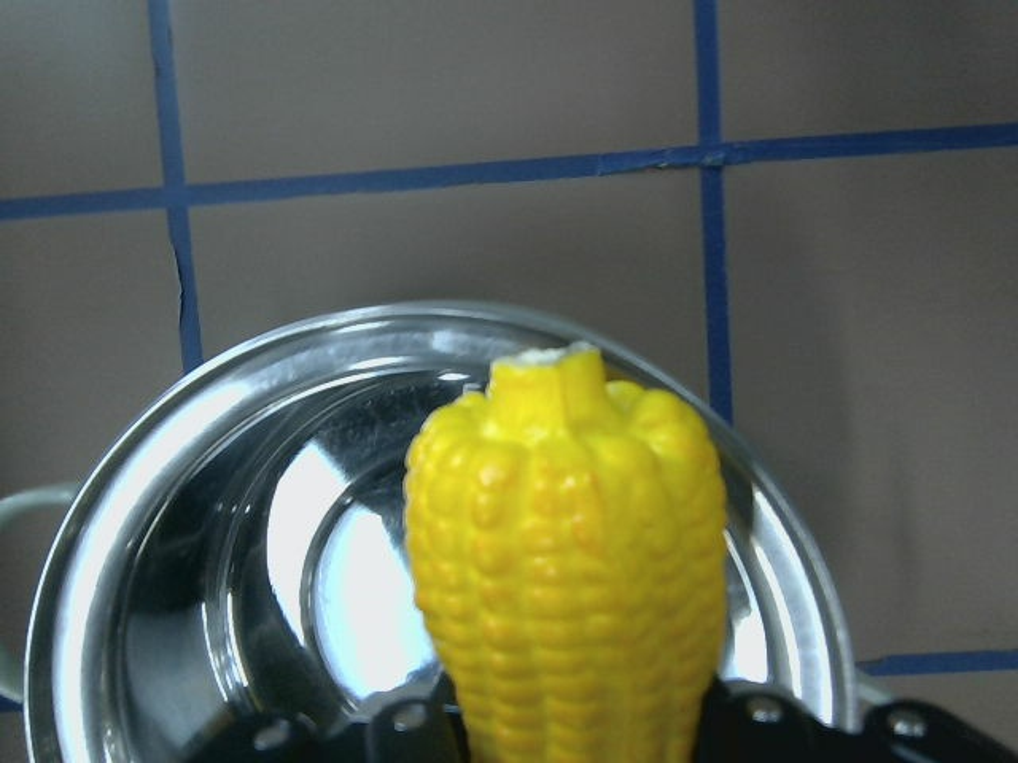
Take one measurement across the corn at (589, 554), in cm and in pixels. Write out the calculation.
Real span ≈ 4.8 cm
Edges: (407, 554), (726, 554)
Apparent span = 726 - 407 = 319 px
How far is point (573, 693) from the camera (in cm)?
10.6
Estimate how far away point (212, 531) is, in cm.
26.6
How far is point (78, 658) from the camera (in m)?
0.22
